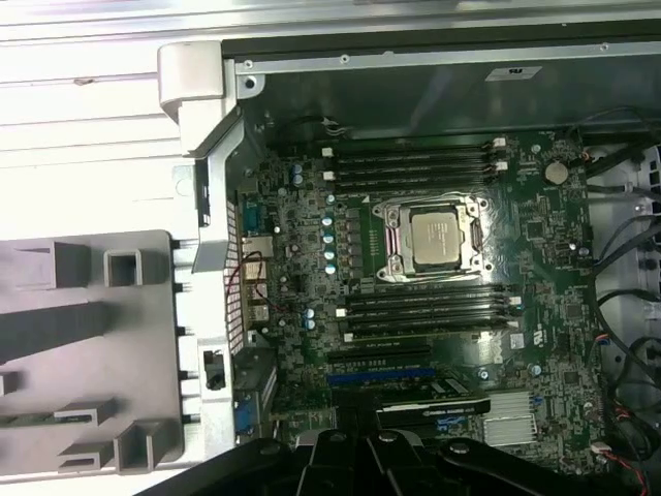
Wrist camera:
Query: So how far away from us is the green motherboard at x=301, y=238 in this picture?
Result: approximately 35.6 cm
Query: So how far away from us is the spot at pixel x=374, y=451 in this picture?
Result: approximately 11.2 cm
Query: So how far away from us is the spot at pixel x=206, y=411 in this picture?
Result: approximately 20.2 cm
Query: So how far away from us is the spot at pixel x=322, y=456 in this picture?
Result: approximately 10.5 cm
Query: So how far away from us is the spot at pixel x=444, y=400 in this picture?
Result: approximately 28.4 cm
Query: So how far away from us is the spot at pixel x=558, y=374 in this picture?
Result: approximately 35.6 cm
